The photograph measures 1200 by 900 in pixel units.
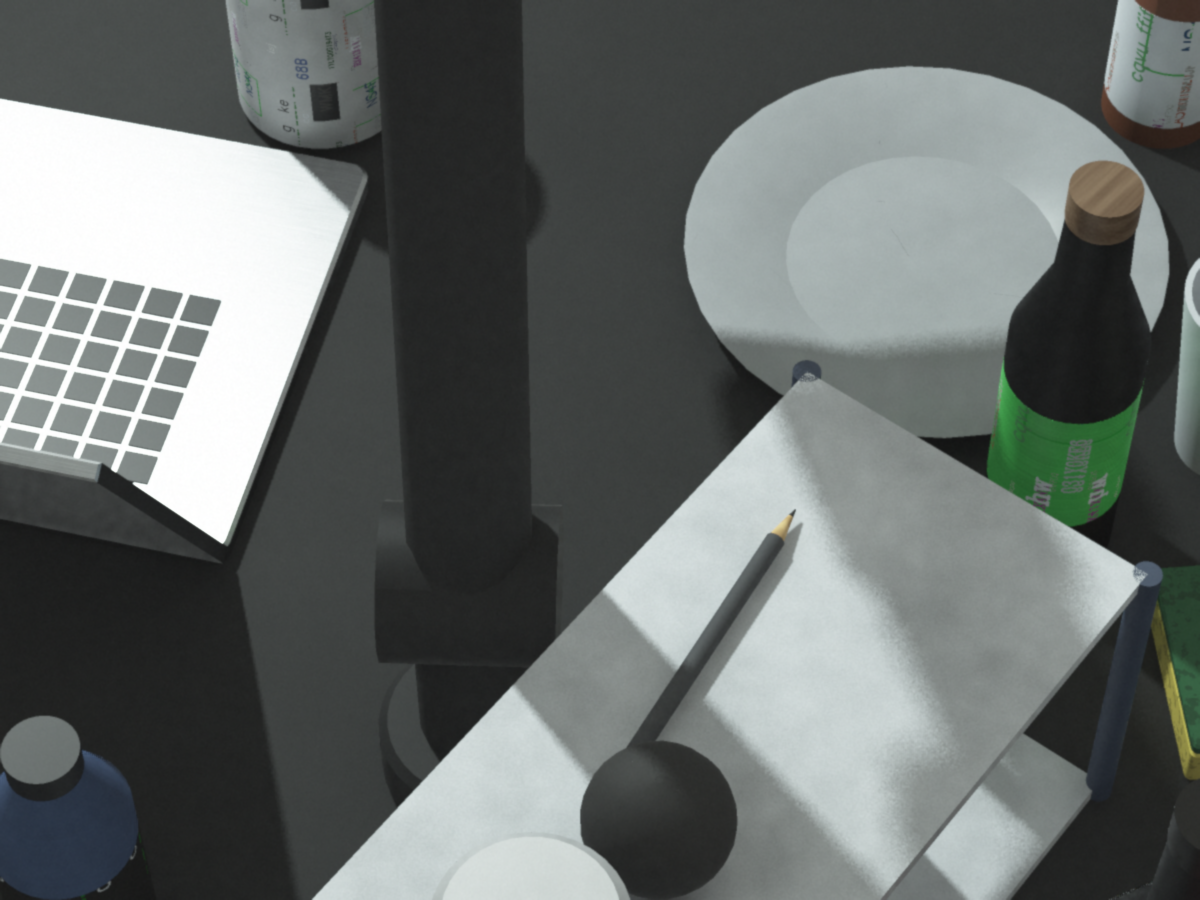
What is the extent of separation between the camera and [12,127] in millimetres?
1615

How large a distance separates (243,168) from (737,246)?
24.6 centimetres

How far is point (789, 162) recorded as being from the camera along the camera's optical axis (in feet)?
5.254

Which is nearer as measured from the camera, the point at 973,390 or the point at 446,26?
the point at 446,26

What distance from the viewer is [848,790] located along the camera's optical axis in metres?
1.212

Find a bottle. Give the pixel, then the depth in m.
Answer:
[66,820], 1.244 m

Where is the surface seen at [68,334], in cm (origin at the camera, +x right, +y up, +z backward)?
(-25.0, 5.4, -153.7)

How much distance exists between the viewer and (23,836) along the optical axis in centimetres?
124.8

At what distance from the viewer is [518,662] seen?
4.235 ft

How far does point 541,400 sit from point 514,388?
1.063 ft

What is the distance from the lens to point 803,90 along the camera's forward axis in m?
1.622

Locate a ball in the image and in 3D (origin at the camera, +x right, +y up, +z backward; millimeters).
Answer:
(660, 818), at (21, -129, -1144)

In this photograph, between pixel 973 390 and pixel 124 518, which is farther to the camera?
pixel 973 390

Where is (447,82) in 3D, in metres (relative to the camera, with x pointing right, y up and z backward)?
(-0.051, 0.123, -1.089)

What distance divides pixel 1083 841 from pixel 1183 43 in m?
0.407

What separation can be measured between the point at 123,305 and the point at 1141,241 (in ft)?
1.598

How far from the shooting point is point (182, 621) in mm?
1455

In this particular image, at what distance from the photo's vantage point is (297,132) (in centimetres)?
160.6
